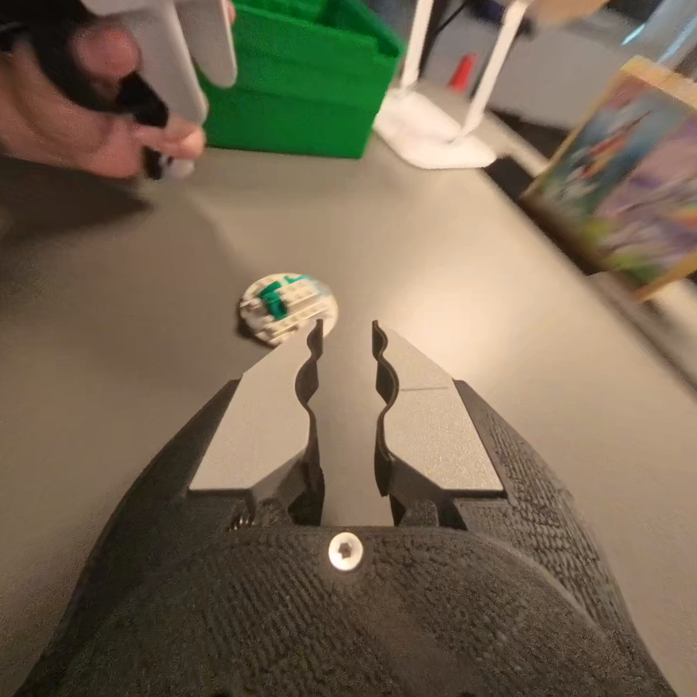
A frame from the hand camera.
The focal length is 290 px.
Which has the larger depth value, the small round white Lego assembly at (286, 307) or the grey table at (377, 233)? grey table
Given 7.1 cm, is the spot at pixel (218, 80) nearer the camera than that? no
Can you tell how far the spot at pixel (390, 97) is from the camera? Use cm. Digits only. 47.4
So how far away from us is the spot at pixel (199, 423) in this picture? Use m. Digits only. 0.080
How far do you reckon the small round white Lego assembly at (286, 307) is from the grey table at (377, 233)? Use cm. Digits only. 13.8
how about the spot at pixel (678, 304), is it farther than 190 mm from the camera yes
